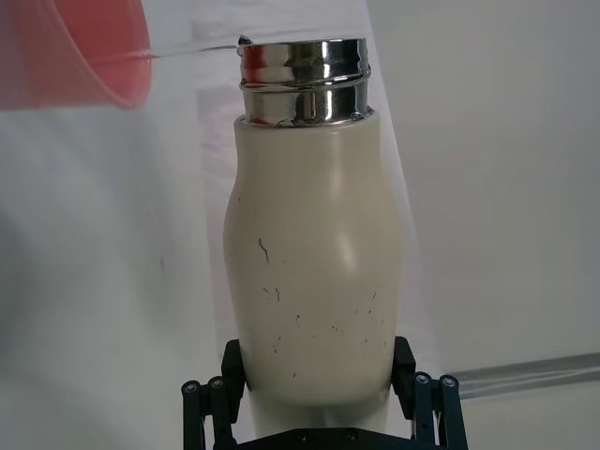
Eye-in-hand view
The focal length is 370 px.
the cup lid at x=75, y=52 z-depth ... 8.8 centimeters
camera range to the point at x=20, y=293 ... 16.7 centimeters
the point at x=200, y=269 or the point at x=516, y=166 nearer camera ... the point at x=200, y=269
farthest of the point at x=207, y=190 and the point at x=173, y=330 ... the point at x=207, y=190
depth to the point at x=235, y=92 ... 61.9 centimeters
